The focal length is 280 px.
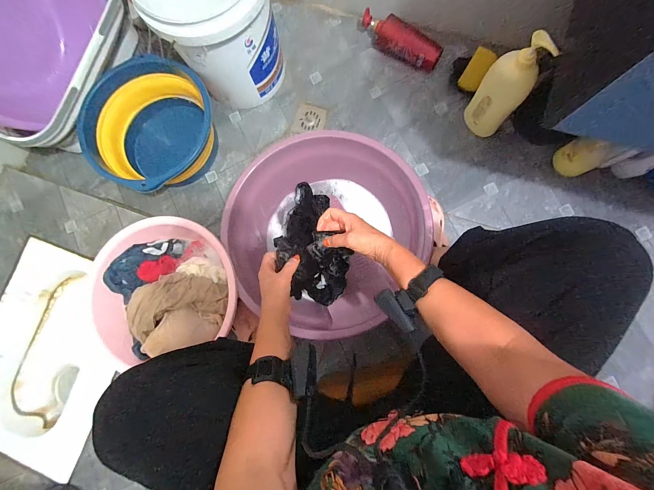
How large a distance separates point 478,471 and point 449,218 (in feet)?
2.245

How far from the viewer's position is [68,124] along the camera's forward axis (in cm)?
79.8

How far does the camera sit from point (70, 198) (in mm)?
818

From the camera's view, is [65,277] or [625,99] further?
[65,277]

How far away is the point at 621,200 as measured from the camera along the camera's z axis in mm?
779

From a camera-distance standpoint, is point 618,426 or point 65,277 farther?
point 65,277

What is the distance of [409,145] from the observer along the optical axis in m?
0.843

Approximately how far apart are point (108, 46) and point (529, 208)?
131.1 centimetres

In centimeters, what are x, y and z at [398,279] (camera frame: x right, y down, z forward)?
(11.0, 5.2, 43.1)

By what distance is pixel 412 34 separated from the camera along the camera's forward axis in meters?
0.813

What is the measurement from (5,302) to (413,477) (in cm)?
115.1

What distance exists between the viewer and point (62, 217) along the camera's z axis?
830 millimetres

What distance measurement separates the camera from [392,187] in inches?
28.49

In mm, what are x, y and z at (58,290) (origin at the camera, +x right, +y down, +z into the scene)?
(-826, 139, 863)

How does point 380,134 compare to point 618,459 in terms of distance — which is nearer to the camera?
point 618,459

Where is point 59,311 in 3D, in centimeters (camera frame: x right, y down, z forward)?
(-82.8, 20.7, 87.0)

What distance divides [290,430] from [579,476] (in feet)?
0.929

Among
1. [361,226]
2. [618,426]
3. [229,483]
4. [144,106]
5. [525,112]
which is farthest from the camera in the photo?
[144,106]

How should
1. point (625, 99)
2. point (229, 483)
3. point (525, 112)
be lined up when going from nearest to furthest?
point (229, 483)
point (625, 99)
point (525, 112)

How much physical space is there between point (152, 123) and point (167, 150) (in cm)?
9.2

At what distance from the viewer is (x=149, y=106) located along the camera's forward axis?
34.42 inches

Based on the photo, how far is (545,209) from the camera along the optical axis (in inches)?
31.49

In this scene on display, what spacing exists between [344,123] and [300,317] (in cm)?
60.2
